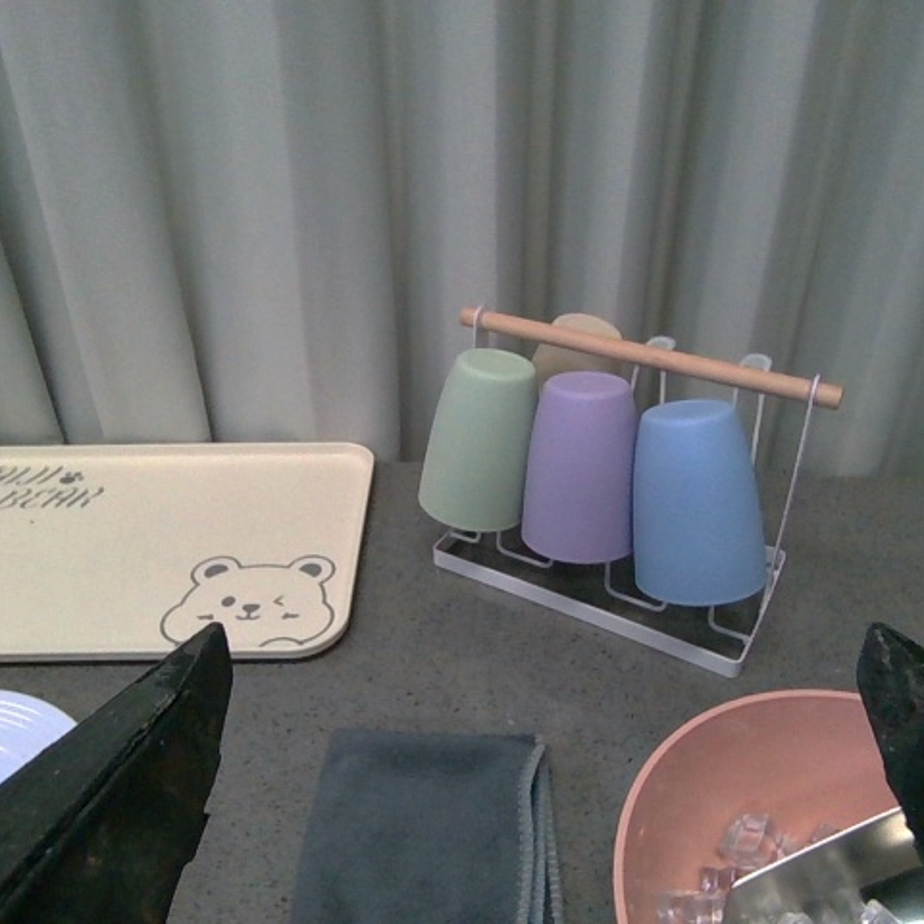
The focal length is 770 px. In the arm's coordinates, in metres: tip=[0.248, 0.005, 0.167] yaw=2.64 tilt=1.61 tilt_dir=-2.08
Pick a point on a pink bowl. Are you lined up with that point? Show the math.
Pink bowl: pixel (717, 790)
Where the gripper would land, going straight down: below the picture
Error right in the picture ≈ 0.099 m
Error up in the picture ≈ 0.155 m
Picture right, in the arm's axes = (cos(yaw), sin(yaw)) = (cos(2.64), sin(2.64)) = (-0.877, 0.481)
Picture up, in the arm's axes = (-sin(yaw), cos(yaw)) = (-0.481, -0.877)
Move = error right × picture right + error up × picture up = 0.099 × (-0.877, 0.481) + 0.155 × (-0.481, -0.877) = (-0.161, -0.088) m
Target = tip + move = (0.248, 0.005) + (-0.161, -0.088) = (0.087, -0.083) m
Length of the move = √((-0.161)² + (-0.088)²) = 0.183 m
Lined up (within 0.02 m)? 0.183 ≥ 0.02, so no
